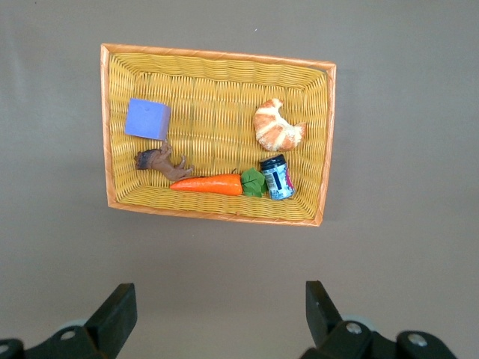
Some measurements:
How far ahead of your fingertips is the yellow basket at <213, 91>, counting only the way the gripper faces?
40.0 cm
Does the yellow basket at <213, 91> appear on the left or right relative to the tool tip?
Left
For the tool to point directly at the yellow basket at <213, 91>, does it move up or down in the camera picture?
Up
